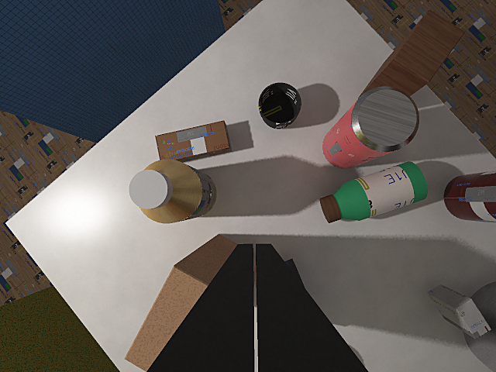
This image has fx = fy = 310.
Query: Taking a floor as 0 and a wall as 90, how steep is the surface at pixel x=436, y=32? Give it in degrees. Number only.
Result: 0
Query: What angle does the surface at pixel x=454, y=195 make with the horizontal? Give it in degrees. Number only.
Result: 90
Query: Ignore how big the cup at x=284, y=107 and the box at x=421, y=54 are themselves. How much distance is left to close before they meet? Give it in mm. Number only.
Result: 75
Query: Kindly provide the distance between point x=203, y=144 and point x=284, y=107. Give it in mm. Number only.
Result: 109
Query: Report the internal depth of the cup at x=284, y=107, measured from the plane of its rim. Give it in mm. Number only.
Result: 35
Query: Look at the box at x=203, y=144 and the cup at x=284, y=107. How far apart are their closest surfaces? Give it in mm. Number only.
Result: 42
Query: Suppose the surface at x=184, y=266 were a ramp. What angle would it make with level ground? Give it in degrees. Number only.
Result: 89
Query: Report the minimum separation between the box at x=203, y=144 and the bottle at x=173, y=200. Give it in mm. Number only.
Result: 12
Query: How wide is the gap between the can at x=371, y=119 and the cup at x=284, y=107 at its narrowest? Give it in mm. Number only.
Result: 40
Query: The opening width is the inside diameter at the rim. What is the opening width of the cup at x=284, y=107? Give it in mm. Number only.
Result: 44
